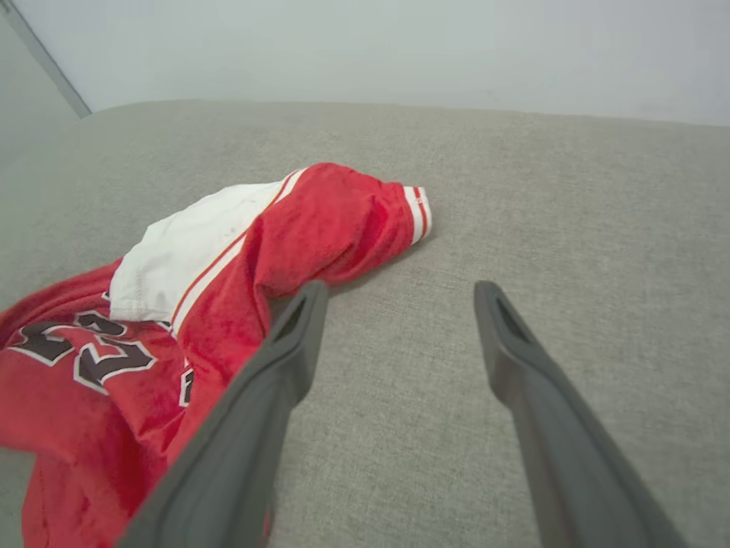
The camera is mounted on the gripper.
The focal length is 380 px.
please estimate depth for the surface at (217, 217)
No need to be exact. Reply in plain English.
It's roughly 11 inches from the lens.

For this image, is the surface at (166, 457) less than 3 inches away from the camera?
no

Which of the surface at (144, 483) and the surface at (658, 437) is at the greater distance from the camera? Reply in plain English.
My answer is the surface at (144, 483).

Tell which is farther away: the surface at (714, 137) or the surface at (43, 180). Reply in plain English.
The surface at (43, 180) is deeper.

